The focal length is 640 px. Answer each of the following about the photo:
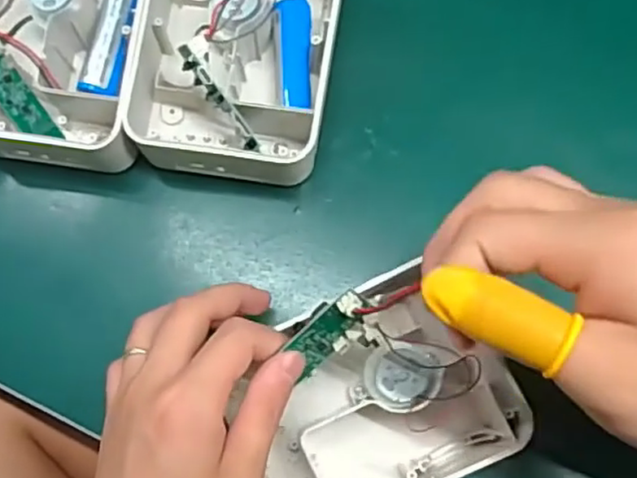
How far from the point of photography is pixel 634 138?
370mm

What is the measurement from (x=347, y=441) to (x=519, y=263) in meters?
0.159

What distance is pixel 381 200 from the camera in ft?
1.186

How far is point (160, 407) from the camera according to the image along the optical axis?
0.246m

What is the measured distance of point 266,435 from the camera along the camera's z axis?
26.5 centimetres

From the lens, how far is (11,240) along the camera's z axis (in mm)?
364

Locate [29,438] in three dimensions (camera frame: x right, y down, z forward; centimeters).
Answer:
(-20.1, 13.8, 41.2)

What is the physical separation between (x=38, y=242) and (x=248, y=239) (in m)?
0.124

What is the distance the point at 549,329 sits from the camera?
19.8 centimetres

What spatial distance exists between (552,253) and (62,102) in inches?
10.77

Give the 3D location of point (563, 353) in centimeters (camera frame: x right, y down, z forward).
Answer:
(7.1, 3.5, 19.4)

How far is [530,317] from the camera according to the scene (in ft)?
0.659

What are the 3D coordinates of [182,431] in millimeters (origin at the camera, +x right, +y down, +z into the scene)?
(-54, 76, 241)

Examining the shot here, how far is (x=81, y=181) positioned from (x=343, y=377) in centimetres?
18.4

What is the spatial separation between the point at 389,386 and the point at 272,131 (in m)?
0.152

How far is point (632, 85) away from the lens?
0.375 m

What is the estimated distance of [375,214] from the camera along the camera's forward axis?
36.0cm

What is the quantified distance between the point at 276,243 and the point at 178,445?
0.471 feet
